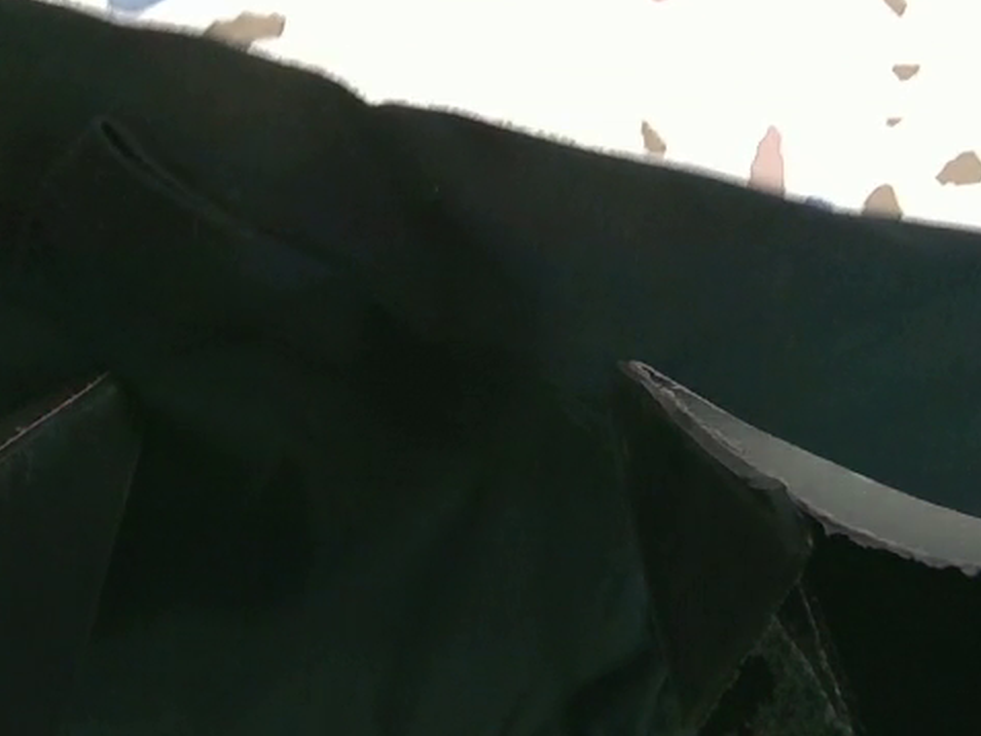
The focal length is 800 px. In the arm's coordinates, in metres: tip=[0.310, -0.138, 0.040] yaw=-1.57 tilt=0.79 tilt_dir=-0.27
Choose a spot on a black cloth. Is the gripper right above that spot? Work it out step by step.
Black cloth: at (367, 315)
Going straight down, the gripper lands at: (352, 359)
Error right in the image ≈ 0.003 m
Error up in the image ≈ 0.009 m
Image right, in the arm's axes = (cos(yaw), sin(yaw)) = (cos(-1.57), sin(-1.57)) = (0.001, -1.000)
Image up, in the arm's axes = (-sin(yaw), cos(yaw)) = (1.000, 0.001)
Move = error right × image right + error up × image up = 0.003 × (0.001, -1.000) + 0.009 × (1.000, 0.001) = (0.009, -0.003) m
New position = tip + move = (0.310, -0.138) + (0.009, -0.003) = (0.319, -0.141) m
Distance to move = √(0.009² + (-0.003)²) = 0.009 m
Lined up (within 0.02 m)? 0.009 < 0.02, so yes
